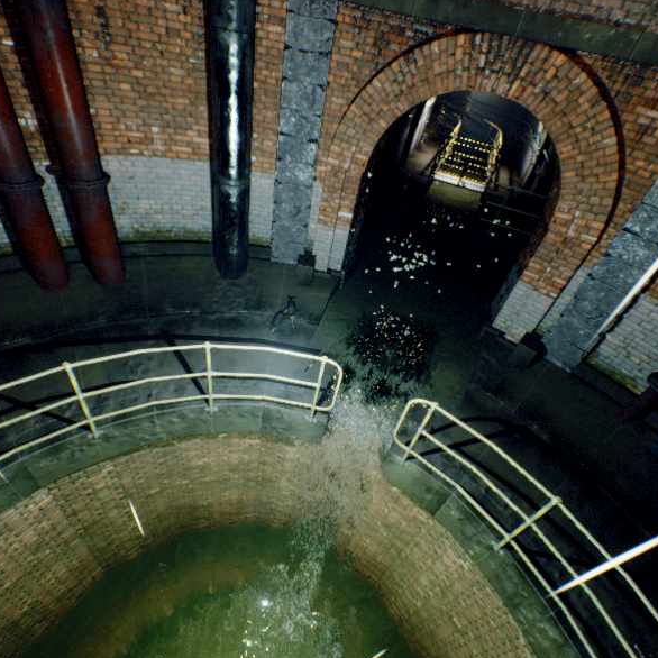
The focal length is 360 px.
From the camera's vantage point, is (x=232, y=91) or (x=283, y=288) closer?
(x=232, y=91)

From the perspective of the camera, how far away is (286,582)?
11.1m

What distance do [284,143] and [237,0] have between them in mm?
1880

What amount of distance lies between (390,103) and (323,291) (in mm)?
3438

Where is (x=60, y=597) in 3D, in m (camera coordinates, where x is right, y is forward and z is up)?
(-4.88, 6.63, -4.87)

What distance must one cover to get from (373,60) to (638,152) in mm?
3877

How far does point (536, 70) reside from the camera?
15.6ft

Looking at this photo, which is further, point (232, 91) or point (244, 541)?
point (244, 541)

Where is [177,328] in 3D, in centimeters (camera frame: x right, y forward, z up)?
(-259, 615, 2)

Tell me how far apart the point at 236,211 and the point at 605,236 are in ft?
19.1

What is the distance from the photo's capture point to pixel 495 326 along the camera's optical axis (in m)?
7.08

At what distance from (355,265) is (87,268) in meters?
5.31

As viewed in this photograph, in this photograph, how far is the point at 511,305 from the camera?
6.72 m

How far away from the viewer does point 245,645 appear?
11.6 metres

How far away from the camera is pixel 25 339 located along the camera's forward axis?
5335 mm

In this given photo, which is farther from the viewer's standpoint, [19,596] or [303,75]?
[19,596]

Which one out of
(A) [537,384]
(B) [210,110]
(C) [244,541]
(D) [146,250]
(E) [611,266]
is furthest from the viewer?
(C) [244,541]

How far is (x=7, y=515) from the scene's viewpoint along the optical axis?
4.78 meters

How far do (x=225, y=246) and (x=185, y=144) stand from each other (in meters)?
1.76

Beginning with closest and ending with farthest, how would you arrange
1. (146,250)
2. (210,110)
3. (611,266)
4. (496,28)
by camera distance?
(496,28), (611,266), (210,110), (146,250)

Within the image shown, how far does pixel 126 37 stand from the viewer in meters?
4.81

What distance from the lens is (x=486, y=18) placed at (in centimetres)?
466

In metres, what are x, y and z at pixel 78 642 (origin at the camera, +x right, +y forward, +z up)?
(-5.46, 7.96, -6.80)
